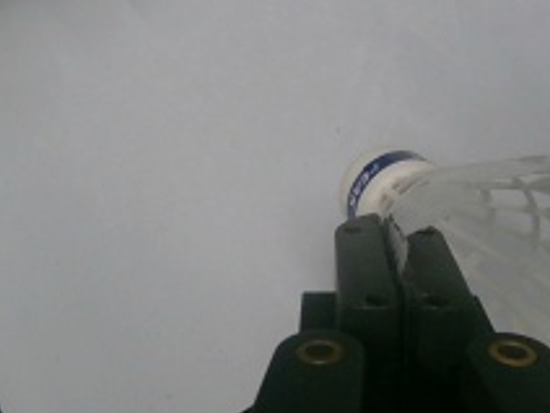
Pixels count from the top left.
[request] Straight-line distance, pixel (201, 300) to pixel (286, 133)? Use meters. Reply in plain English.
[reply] The estimated distance from pixel (286, 133) to pixel (201, 300) is 0.067 meters.
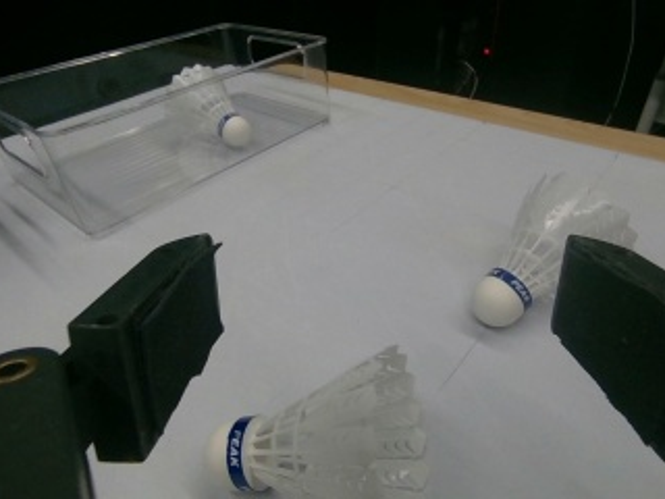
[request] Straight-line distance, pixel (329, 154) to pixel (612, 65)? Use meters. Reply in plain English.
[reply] The estimated distance from pixel (612, 65) to pixel (329, 154) is 1.420 meters.
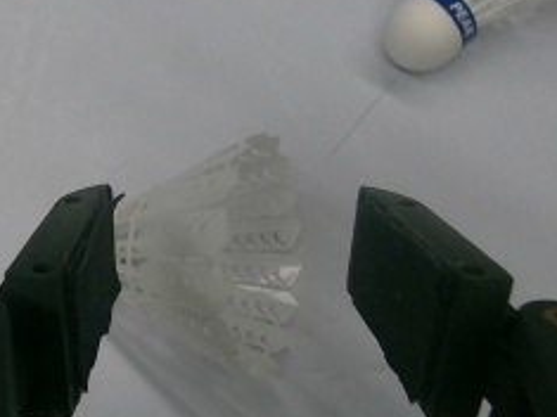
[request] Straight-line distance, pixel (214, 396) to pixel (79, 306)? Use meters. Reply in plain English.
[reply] The estimated distance from pixel (79, 306) to pixel (214, 396) is 0.090 meters.
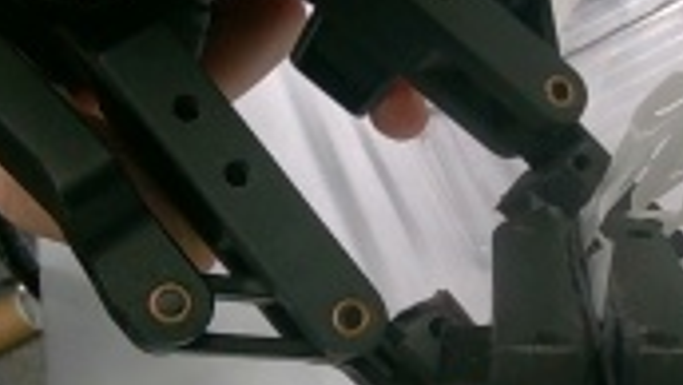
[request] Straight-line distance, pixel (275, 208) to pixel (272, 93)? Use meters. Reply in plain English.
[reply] The estimated distance from pixel (272, 93) to pixel (275, 208) is 0.297 meters.
